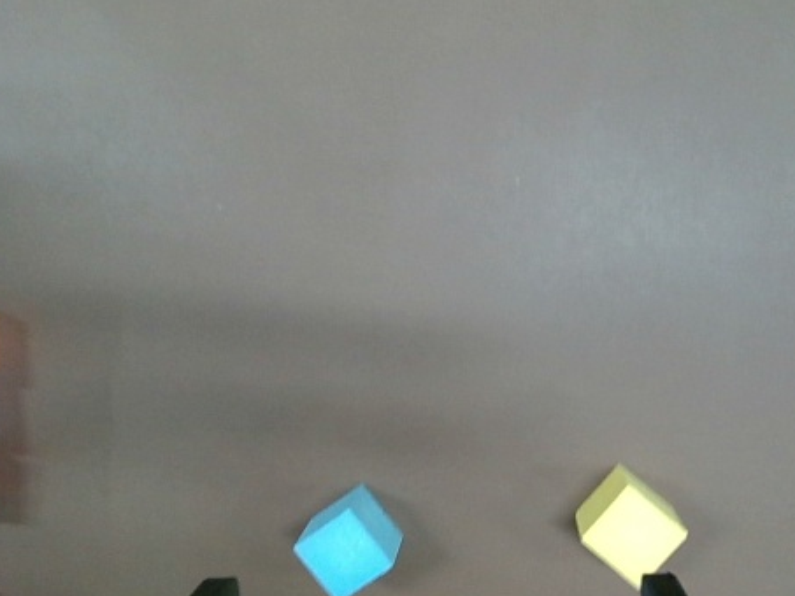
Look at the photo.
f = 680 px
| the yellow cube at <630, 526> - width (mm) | 80 |
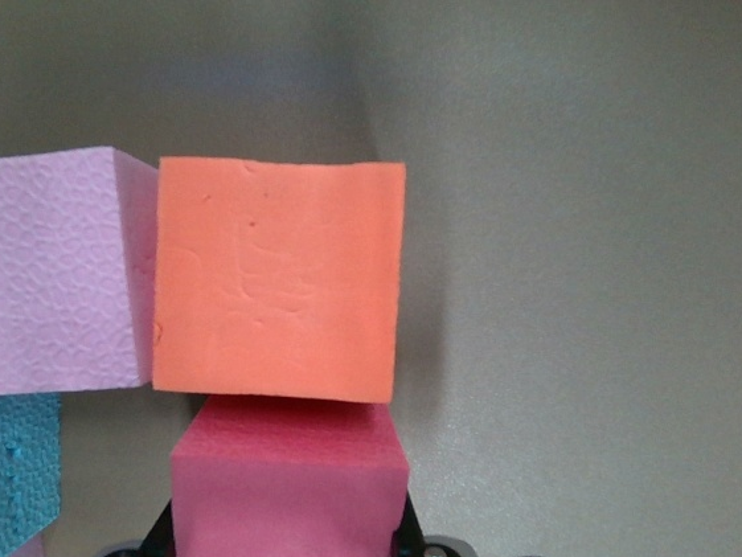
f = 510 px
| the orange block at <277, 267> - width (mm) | 60 |
